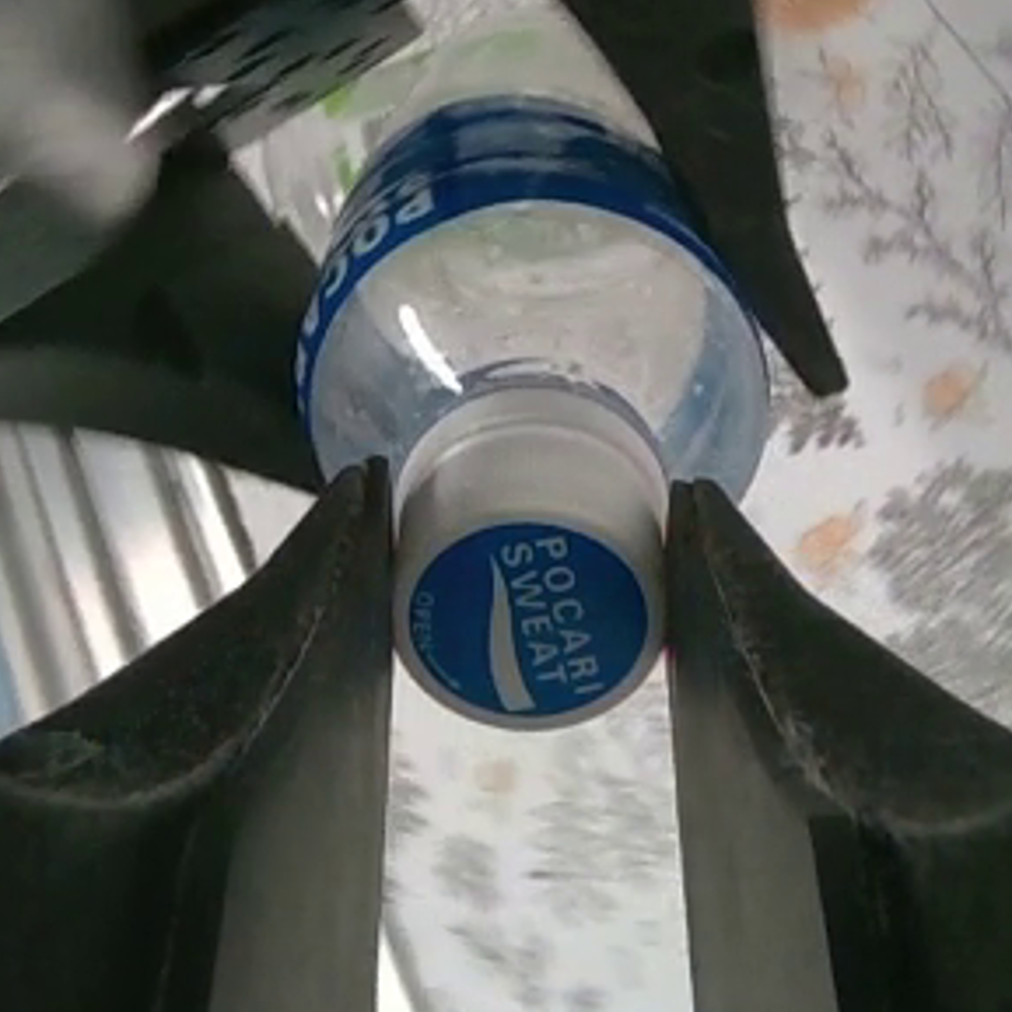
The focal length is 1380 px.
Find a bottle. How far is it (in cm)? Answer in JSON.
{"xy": [530, 337], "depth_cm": 17.0}
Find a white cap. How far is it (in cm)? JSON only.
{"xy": [530, 495], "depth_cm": 13.7}
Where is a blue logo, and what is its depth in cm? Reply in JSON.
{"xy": [530, 618], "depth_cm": 13.9}
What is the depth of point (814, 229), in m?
0.441
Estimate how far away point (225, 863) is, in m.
0.060
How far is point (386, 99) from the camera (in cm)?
49.3
